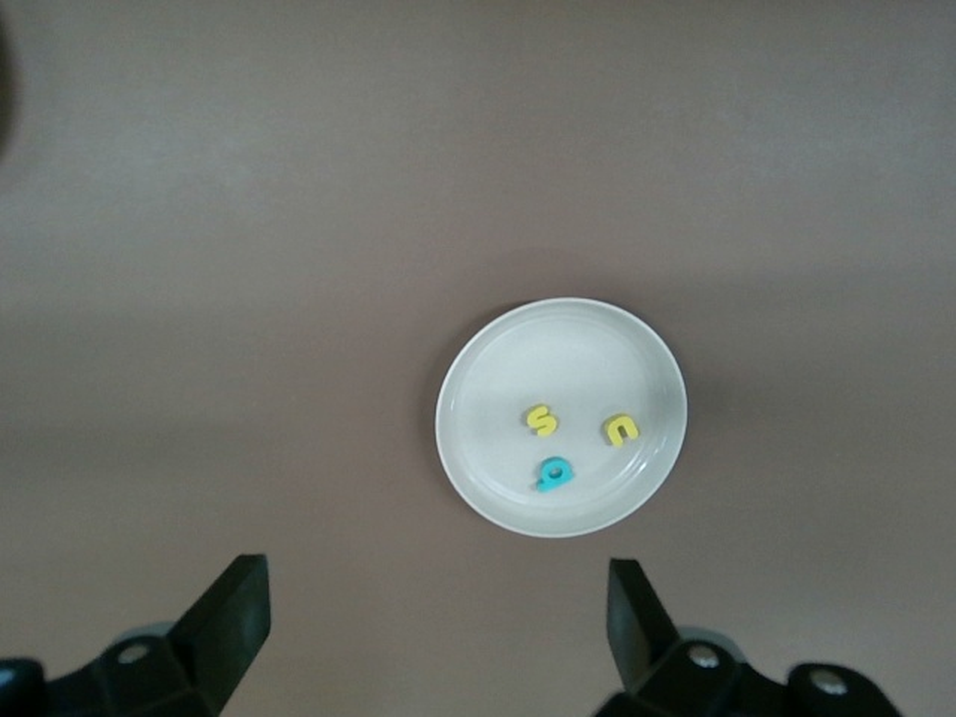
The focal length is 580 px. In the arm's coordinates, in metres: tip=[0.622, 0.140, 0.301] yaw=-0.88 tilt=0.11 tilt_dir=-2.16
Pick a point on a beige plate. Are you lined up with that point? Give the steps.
Beige plate: pixel (493, 359)
Where the gripper would land: (451, 351)
Gap right in the image ~ 0.032 m
Gap up in the image ~ -0.005 m
Image right, in the arm's axes = (cos(yaw), sin(yaw)) = (cos(-0.88), sin(-0.88)) = (0.637, -0.771)
Image up, in the arm's axes = (-sin(yaw), cos(yaw)) = (0.771, 0.637)
Move = gap right * image right + gap up * image up = 0.032 * (0.637, -0.771) + (-0.005) * (0.771, 0.637) = (0.017, -0.028) m
Goal = tip + move = (0.622, 0.140) + (0.017, -0.028) = (0.639, 0.112) m
Length of the move = sqrt(0.017**2 + (-0.028)**2) = 0.033 m
Lined up (within 0.02 m)? 0.033 >= 0.02, so no
